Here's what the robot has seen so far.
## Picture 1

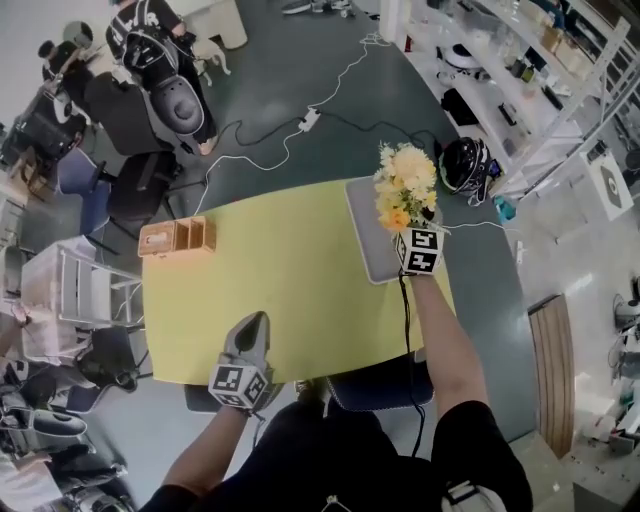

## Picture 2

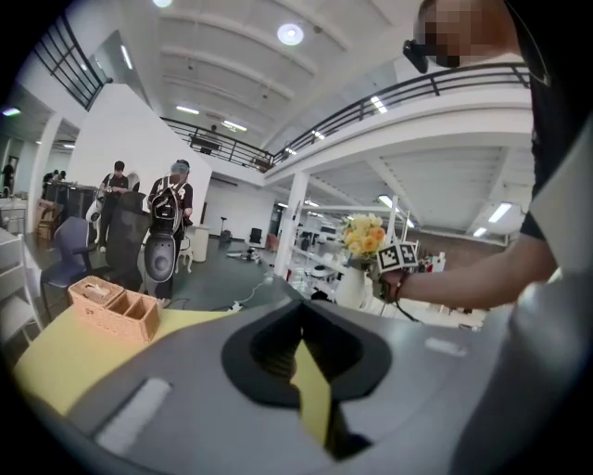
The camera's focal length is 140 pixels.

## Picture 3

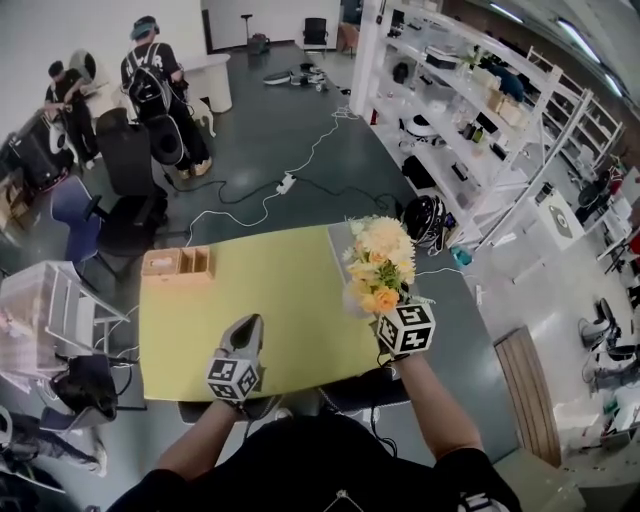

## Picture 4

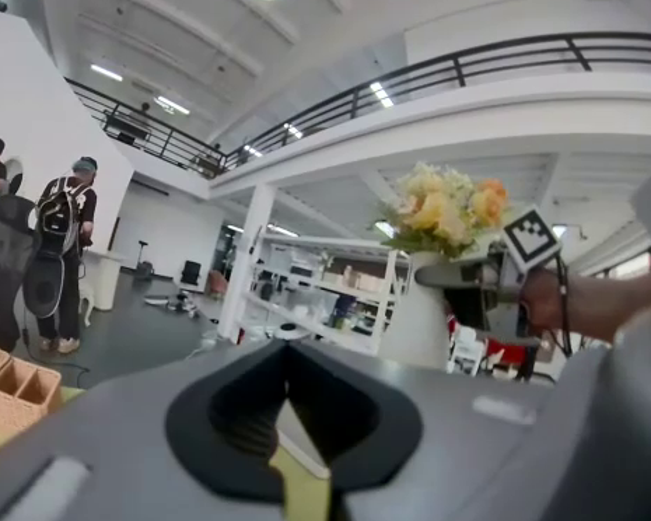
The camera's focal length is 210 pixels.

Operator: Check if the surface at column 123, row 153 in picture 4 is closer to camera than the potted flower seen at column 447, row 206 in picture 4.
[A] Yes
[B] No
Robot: B
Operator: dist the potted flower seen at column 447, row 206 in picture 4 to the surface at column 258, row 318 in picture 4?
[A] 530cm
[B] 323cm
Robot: B
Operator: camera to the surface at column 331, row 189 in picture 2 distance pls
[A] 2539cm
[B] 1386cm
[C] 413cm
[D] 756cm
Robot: C
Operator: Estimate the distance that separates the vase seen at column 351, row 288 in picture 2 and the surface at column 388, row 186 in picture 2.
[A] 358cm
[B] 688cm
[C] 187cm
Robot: A
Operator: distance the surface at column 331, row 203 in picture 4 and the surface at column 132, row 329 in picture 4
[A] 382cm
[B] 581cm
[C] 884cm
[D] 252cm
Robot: A
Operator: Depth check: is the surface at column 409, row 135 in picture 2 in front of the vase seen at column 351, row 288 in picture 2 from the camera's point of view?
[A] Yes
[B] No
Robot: B
